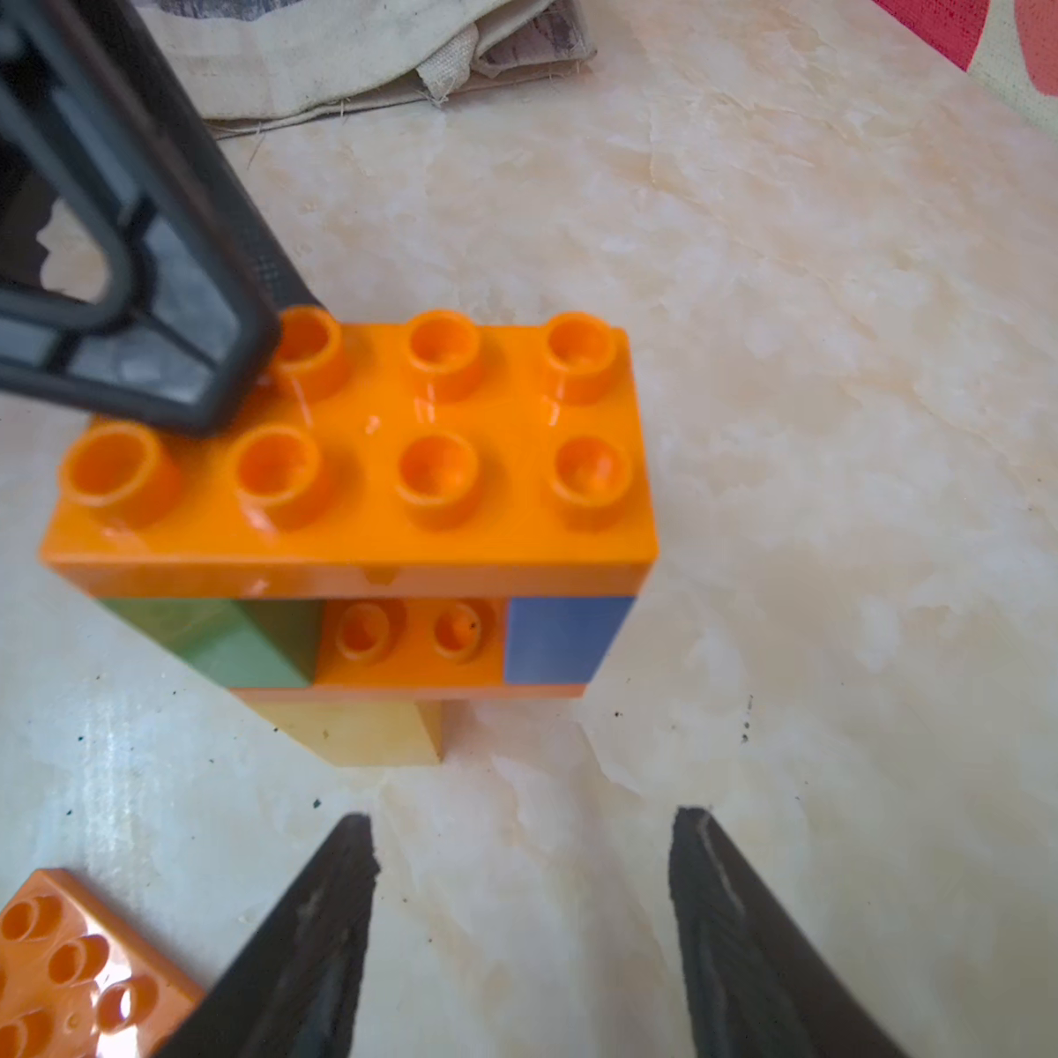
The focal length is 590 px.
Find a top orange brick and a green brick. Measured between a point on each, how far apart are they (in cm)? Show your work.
Top orange brick: at (427, 457), depth: about 6.3 cm
Green brick: at (244, 648), depth: about 8.5 cm
Offset across the image: about 3.8 cm
Depth offset = 8.5 - 6.3 = 2.2 cm
Straight-line distance = sqrt(offset across the image^2 + depth offset^2) = sqrt(3.8^2 + 2.2^2) = 4.4 cm
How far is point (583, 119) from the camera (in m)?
0.34
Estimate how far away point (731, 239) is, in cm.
30.1
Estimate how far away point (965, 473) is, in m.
0.24
